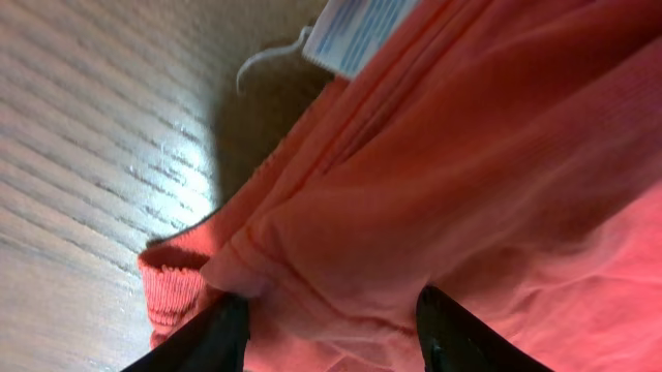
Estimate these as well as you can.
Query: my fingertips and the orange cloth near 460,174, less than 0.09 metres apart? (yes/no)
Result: Yes
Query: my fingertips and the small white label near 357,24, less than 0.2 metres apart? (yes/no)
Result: Yes
